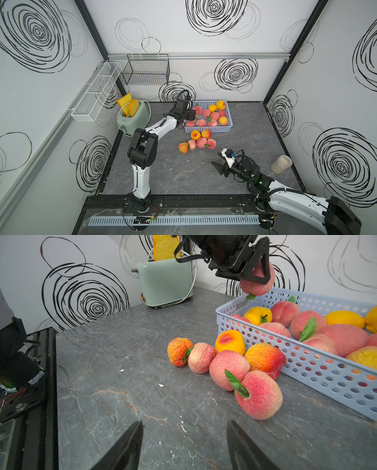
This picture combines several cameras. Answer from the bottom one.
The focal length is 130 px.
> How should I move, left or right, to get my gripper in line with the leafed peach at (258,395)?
right
